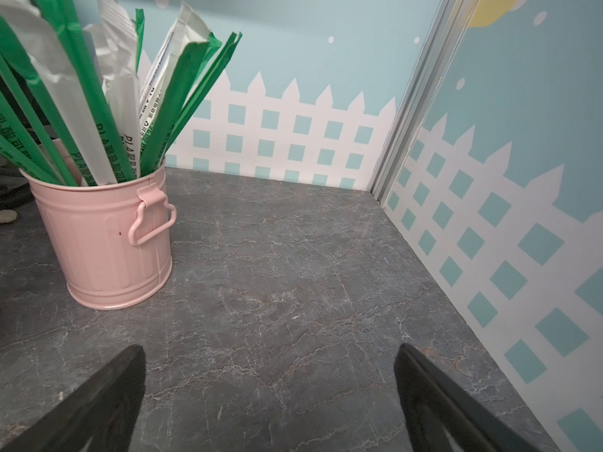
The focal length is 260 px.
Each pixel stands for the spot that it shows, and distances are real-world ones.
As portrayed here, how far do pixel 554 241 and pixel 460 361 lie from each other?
0.142 metres

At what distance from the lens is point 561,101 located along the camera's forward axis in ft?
0.928

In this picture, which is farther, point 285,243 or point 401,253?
point 401,253

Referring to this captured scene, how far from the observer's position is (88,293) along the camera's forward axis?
7.94 inches

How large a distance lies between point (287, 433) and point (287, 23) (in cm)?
47.7

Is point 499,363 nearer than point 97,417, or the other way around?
point 97,417

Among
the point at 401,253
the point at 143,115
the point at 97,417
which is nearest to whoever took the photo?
the point at 97,417

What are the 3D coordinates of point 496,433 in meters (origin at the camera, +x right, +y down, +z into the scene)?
(0.044, 0.044, 0.066)

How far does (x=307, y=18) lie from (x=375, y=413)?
47.4cm

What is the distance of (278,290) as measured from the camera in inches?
11.02

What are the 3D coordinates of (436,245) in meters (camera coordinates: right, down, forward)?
(0.199, 0.027, 0.416)

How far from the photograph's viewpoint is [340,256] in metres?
0.353

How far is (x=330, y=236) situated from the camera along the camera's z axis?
385mm

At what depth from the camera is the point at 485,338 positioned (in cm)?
33.3

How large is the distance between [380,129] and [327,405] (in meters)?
0.451

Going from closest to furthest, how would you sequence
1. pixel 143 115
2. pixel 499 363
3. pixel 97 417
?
pixel 97 417, pixel 143 115, pixel 499 363

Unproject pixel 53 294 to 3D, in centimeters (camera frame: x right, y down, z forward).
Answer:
(-22.4, 5.8, 20.6)

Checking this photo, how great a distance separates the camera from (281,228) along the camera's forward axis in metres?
0.369

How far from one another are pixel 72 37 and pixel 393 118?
499mm

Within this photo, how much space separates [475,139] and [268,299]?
33.6 centimetres

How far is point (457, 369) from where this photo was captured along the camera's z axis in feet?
0.874

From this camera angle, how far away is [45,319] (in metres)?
0.189

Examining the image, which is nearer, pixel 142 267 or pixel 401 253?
pixel 142 267
